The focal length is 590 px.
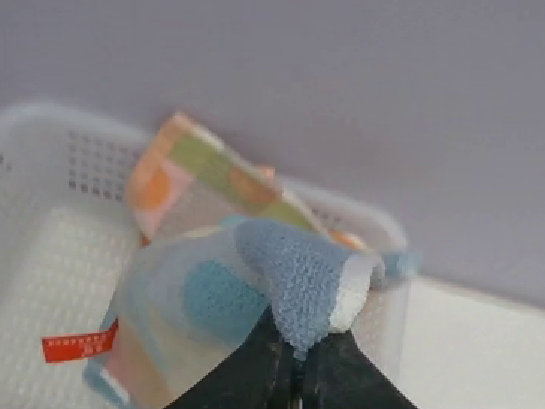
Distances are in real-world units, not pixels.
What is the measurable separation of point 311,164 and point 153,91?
0.136m

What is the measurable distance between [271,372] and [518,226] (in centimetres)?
45.6

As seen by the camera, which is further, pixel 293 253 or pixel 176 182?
pixel 176 182

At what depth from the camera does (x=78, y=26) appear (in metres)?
0.420

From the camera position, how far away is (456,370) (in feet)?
1.805

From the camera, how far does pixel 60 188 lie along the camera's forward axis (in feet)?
1.850

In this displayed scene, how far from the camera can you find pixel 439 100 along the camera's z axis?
39.6 cm

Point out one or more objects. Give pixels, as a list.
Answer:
- small red tag [76, 345]

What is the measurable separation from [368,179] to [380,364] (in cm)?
15.4

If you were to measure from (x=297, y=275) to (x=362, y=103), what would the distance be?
0.996ft

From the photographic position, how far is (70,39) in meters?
0.433

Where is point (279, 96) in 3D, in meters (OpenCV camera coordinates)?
(0.006, -0.078, 0.430)

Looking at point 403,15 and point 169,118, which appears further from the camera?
point 169,118

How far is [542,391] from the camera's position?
555 mm

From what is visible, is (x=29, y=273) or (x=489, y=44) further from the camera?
(x=29, y=273)

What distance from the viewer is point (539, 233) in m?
0.495

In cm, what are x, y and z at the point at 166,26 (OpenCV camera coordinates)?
(-6.8, -11.6, 40.0)

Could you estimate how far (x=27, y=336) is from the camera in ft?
1.648
